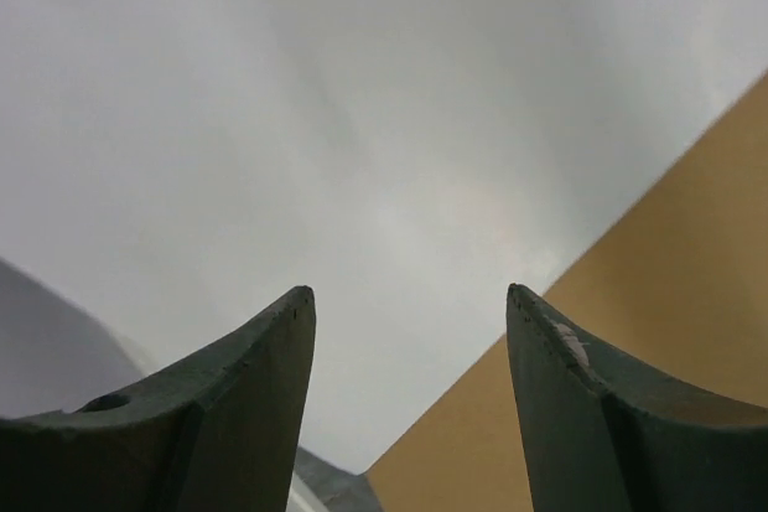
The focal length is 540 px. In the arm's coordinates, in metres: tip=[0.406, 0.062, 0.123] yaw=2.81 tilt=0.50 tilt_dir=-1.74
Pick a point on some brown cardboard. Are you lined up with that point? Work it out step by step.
Brown cardboard: pixel (743, 282)
Going straight down, the gripper lands at: (429, 178)
Offset right in the image ≈ 0.155 m
Offset up in the image ≈ -0.051 m
Image right, in the arm's axes = (cos(yaw), sin(yaw)) = (cos(2.81), sin(2.81)) = (-0.946, 0.326)
Image up, in the arm's axes = (-sin(yaw), cos(yaw)) = (-0.326, -0.946)
Move = offset right × image right + offset up × image up = 0.155 × (-0.946, 0.326) + (-0.051) × (-0.326, -0.946) = (-0.130, 0.099) m
Target = tip + move = (0.406, 0.062) + (-0.130, 0.099) = (0.276, 0.161) m
Length of the move = √((-0.130)² + 0.099²) = 0.163 m
Lined up (within 0.02 m)? 0.163 ≥ 0.02, so no
